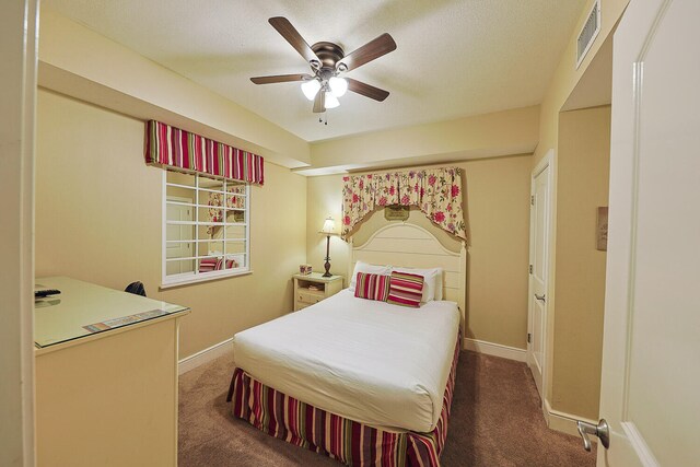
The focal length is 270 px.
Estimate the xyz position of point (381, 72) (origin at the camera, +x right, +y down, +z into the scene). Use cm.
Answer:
(24, -123, 203)

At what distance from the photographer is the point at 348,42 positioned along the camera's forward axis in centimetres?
171

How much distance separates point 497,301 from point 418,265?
3.09 feet

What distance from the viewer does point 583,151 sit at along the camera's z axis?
178 cm

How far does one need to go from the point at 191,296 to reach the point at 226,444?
4.59ft

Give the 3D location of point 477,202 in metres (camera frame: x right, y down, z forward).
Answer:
(1.48, -0.36, 3.08)

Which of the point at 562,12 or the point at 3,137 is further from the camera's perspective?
the point at 562,12

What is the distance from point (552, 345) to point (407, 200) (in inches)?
80.0

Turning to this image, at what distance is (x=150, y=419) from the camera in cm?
109

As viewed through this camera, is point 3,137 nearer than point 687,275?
Yes

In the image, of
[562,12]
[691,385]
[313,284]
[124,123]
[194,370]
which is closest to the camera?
[691,385]

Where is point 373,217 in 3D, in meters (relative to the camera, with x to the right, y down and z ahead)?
(0.33, -0.23, 3.68)

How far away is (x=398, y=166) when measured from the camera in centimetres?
350

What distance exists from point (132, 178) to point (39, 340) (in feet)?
5.86

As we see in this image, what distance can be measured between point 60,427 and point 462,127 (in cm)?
338

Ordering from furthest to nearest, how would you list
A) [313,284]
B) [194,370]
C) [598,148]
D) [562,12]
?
[313,284]
[194,370]
[598,148]
[562,12]

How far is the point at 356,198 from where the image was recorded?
146 inches

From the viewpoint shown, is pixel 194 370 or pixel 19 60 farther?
pixel 194 370

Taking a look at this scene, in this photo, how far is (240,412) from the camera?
74.8 inches

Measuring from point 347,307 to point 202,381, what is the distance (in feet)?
4.76

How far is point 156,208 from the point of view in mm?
2346

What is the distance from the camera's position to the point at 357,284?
3123mm

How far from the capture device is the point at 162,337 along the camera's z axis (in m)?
1.11
